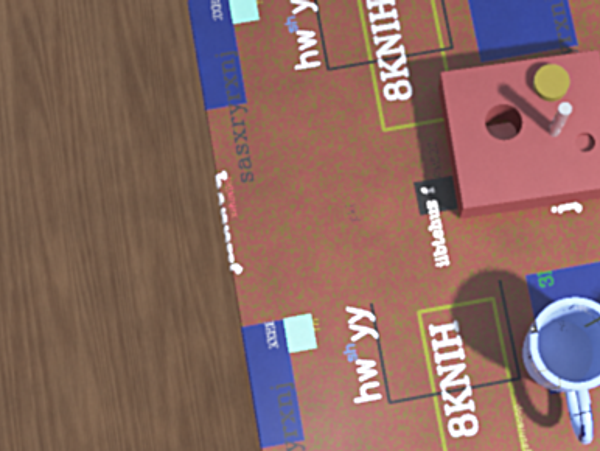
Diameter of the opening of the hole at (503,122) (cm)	3.2 cm
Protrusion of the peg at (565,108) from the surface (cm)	5.9 cm
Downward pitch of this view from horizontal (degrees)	77 deg
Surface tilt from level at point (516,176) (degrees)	0 deg
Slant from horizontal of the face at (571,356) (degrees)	0 deg
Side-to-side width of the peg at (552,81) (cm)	2.9 cm
